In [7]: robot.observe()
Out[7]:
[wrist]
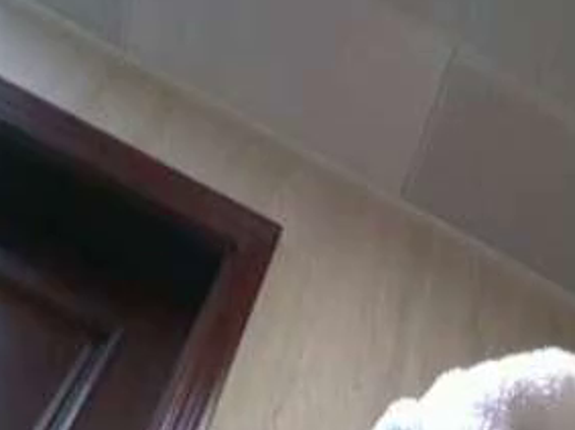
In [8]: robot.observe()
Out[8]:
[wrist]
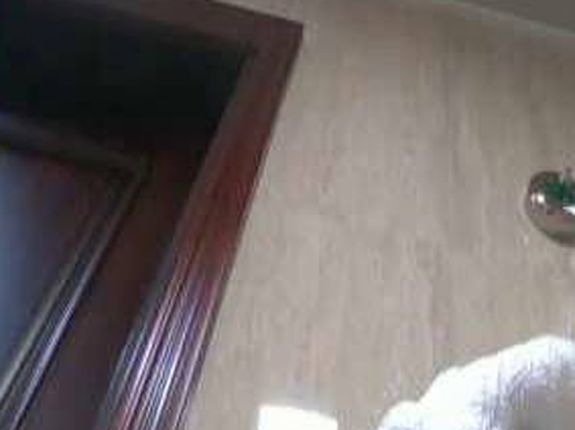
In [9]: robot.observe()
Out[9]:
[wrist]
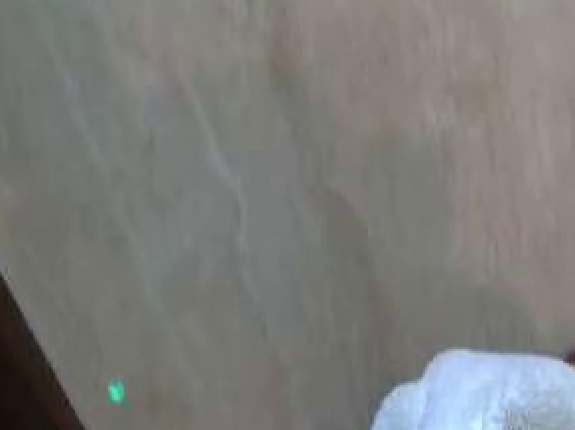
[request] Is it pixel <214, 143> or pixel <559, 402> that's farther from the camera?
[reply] pixel <214, 143>
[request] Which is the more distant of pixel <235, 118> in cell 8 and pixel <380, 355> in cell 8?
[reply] pixel <235, 118> in cell 8
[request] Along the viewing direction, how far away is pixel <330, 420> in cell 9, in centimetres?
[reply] 37
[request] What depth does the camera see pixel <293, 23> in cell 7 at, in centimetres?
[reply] 127
